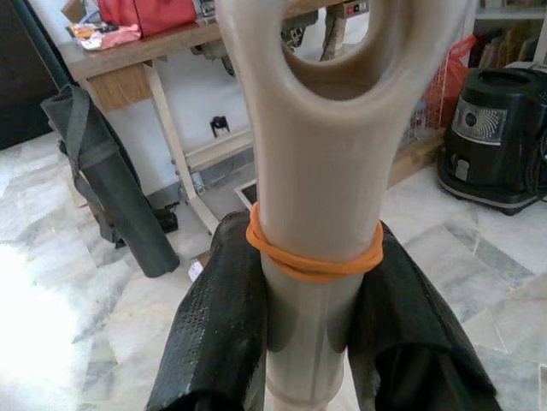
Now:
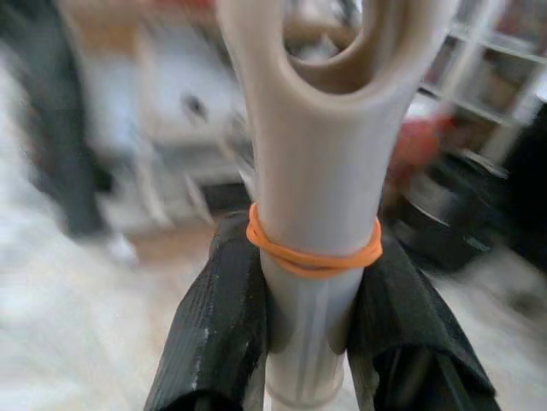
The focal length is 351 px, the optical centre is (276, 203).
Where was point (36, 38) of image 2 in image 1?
[63, 107]
